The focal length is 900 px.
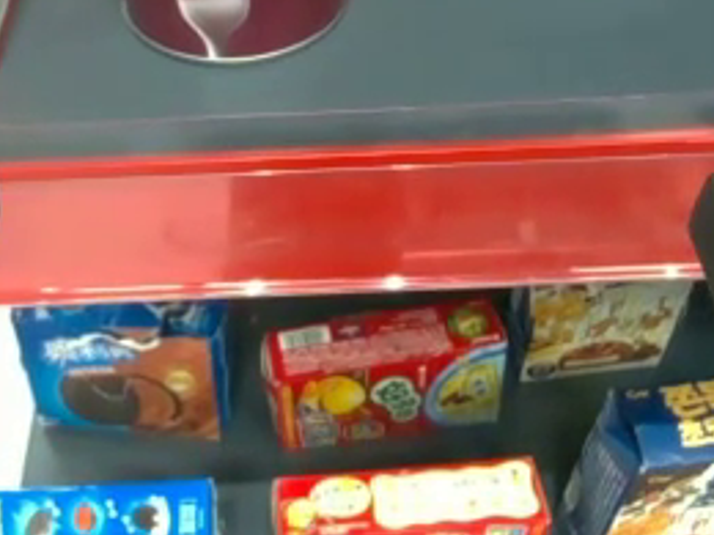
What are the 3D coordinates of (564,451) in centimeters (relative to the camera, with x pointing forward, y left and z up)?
(56.8, -12.5, -11.3)

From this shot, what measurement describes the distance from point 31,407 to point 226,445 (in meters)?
0.132

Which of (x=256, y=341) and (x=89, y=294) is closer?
(x=89, y=294)

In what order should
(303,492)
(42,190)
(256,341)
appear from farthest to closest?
(256,341) → (303,492) → (42,190)

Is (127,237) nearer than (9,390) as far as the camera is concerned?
Yes

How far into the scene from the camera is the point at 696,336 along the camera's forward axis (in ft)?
2.034

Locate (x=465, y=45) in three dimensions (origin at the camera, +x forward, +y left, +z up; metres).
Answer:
(0.241, -0.028, 0.059)

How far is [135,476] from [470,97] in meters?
0.400

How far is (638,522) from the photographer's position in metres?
0.465

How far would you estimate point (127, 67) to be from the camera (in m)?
0.234

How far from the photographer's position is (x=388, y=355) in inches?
20.44

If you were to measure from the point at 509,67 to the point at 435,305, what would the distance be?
310 mm

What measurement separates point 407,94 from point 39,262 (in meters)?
0.104

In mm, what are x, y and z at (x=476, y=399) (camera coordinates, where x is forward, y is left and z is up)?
(556, -71, -80)

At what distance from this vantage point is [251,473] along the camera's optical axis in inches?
21.82

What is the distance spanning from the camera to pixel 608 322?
571mm

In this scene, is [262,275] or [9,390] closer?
[262,275]

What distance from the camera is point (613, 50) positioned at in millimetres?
241

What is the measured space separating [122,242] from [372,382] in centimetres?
31.9

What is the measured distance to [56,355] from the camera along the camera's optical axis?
520mm

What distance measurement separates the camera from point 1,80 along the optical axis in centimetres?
23.0

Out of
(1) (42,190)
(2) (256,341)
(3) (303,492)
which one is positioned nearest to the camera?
(1) (42,190)
